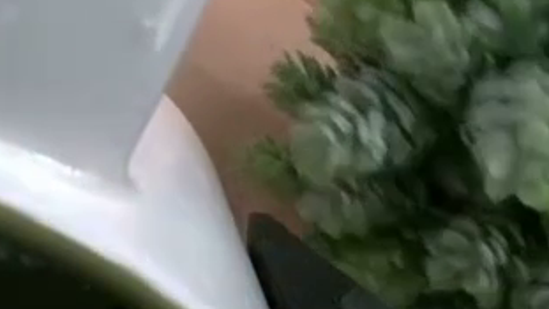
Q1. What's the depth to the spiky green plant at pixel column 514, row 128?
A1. Approximately 0.110 meters.

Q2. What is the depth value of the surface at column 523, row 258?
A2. Approximately 0.126 meters.

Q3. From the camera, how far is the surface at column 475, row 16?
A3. Approximately 0.127 meters.

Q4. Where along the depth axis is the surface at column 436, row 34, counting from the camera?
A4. Approximately 0.122 meters.

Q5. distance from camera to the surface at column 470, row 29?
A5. Approximately 0.124 meters.

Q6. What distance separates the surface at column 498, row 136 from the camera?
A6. Approximately 0.112 meters.

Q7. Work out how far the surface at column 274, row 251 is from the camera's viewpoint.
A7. Approximately 0.089 meters.

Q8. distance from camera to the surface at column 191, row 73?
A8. Approximately 0.220 meters.

